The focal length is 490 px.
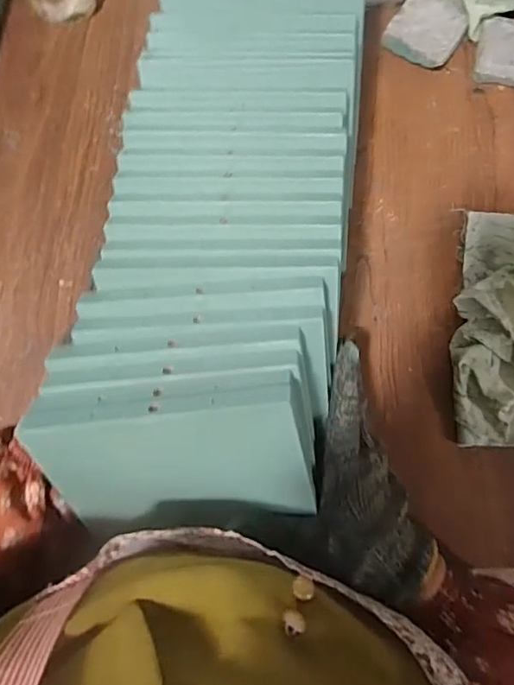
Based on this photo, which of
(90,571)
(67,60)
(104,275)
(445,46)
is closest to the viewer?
(90,571)

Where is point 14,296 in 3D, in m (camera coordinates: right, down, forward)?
(-0.207, -0.047, 0.461)

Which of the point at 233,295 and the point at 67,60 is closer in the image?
the point at 233,295

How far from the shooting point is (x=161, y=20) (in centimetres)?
31.8

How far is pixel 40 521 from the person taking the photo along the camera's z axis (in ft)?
1.145

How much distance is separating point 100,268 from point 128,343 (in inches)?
1.92

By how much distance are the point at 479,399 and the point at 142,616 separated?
0.934 feet

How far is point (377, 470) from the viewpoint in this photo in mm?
339

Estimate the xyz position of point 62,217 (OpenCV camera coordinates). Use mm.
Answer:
(-174, -120, 464)

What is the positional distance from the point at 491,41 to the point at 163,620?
0.519m

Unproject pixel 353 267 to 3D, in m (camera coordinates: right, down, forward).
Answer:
(0.089, -0.071, 0.429)

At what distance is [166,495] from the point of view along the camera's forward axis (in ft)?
1.073

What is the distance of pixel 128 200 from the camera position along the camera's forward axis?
0.309m

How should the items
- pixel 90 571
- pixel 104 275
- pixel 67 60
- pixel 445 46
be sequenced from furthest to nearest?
pixel 67 60
pixel 445 46
pixel 104 275
pixel 90 571

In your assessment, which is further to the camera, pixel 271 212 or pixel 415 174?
pixel 415 174

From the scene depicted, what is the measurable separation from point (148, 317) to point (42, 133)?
0.962 ft

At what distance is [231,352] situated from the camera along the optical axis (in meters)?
0.287

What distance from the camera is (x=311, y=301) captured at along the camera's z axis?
0.286 m

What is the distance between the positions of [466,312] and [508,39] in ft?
0.913

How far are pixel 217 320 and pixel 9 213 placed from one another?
291mm

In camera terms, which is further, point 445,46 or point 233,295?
point 445,46

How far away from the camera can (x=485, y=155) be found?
0.424 meters

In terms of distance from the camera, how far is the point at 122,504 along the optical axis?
0.331 meters
